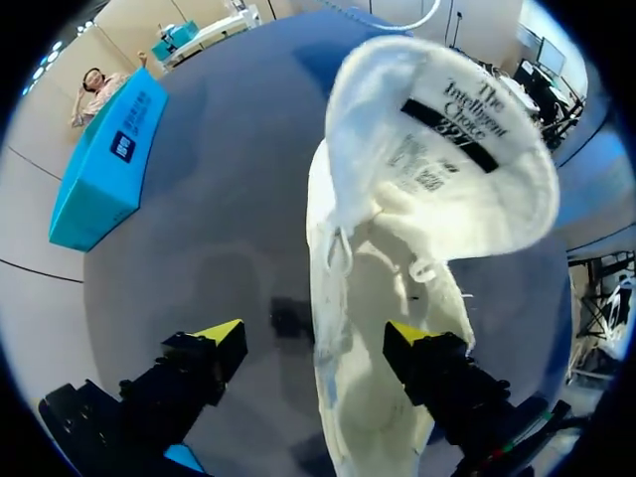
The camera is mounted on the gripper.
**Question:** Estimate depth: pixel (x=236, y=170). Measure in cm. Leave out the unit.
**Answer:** 24.0

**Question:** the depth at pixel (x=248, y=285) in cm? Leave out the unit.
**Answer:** 20.4

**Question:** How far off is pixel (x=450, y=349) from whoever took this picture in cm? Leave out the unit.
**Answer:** 6.0

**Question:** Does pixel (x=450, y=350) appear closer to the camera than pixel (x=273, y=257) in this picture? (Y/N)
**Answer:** Y

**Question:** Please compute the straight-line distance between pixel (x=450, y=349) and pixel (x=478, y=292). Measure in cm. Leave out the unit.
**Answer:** 15.4

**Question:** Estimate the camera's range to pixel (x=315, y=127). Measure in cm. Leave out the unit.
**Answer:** 23.6

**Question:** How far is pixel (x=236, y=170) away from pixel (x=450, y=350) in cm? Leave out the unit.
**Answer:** 27.0

